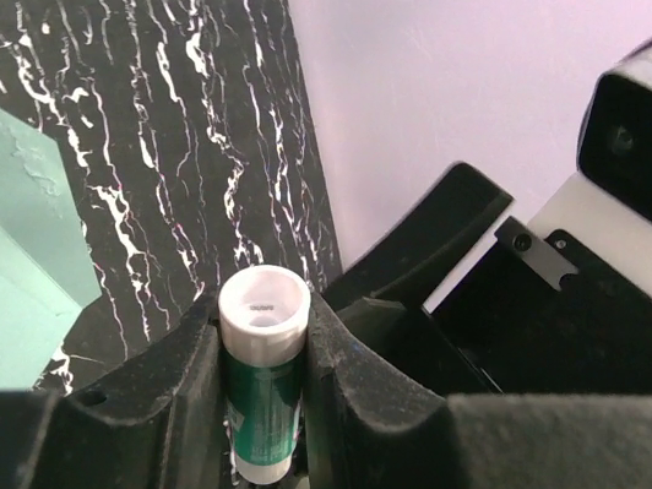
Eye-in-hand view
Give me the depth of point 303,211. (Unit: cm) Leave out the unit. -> 70.4
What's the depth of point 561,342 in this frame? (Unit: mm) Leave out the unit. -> 165
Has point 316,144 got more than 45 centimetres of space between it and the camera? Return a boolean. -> true
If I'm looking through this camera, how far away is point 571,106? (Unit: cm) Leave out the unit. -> 66.6
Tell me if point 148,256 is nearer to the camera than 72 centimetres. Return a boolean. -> true
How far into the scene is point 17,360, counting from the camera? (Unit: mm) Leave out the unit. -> 315
